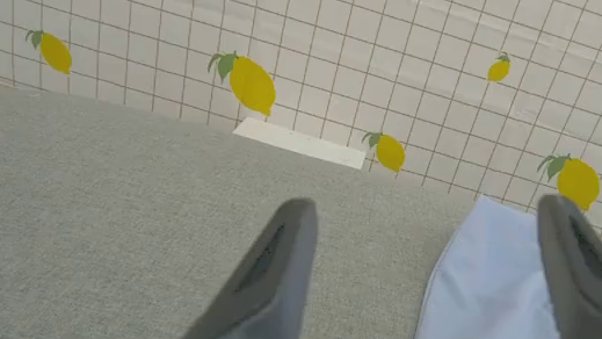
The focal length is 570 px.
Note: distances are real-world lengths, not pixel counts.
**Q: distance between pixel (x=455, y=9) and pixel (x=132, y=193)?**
25.4 inches

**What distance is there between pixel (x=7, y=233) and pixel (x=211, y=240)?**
I get 4.0 inches.

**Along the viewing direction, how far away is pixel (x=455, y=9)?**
It's about 33.6 inches away.

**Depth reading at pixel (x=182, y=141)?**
It's roughly 17.8 inches from the lens.

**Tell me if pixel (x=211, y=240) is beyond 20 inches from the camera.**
nope

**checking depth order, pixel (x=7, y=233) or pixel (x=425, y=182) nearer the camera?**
Pixel (x=7, y=233) is closer to the camera.

